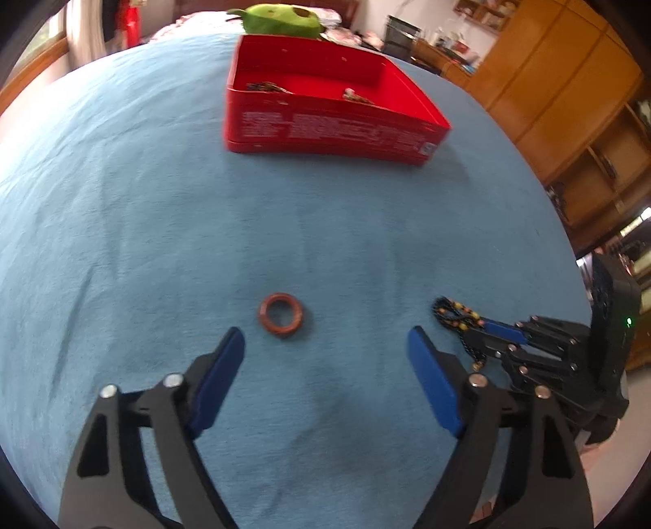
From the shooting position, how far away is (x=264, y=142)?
8.43 inches

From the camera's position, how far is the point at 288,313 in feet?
0.554

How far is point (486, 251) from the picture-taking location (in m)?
0.266

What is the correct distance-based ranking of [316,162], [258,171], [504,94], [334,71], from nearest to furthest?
[258,171] → [316,162] → [334,71] → [504,94]

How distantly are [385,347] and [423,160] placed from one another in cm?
23.6

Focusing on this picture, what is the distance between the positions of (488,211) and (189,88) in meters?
0.468

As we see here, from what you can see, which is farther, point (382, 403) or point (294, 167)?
point (294, 167)

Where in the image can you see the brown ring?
[282, 313]

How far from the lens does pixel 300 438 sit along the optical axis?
13.7 centimetres

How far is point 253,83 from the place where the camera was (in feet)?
0.916

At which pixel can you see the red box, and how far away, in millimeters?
[326, 110], 194 millimeters

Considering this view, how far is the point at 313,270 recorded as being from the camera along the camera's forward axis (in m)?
0.188

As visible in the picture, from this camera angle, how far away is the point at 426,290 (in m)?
0.213

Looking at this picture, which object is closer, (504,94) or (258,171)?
(258,171)

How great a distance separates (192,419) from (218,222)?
155 millimetres

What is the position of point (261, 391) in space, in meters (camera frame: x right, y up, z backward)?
(-0.042, -0.079, -0.144)

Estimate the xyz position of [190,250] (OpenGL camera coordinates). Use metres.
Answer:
(-0.101, 0.013, -0.166)

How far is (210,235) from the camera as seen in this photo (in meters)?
0.175

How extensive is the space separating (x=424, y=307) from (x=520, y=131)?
1.888 metres
